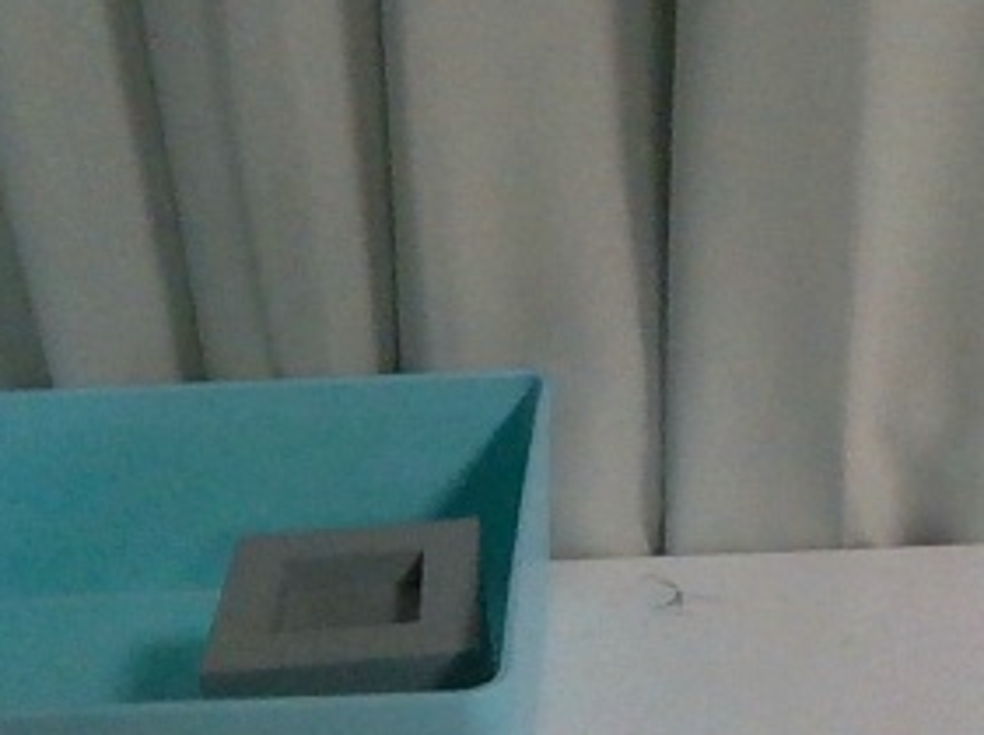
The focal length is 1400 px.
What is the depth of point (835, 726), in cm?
54.7
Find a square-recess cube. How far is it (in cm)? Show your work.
Position in the image: (334, 610)
Edges: (219, 614), (478, 603)
Span in pixels = sqrt((478 - 219)^2 + (614 - 603)^2) = 259 px
Actual span: about 8.7 cm
Depth = focal length * actual span / span in pixels = 1400 * 8.7 / 259 = 47.0 cm
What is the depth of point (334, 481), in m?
0.615
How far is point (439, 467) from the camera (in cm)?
61.2
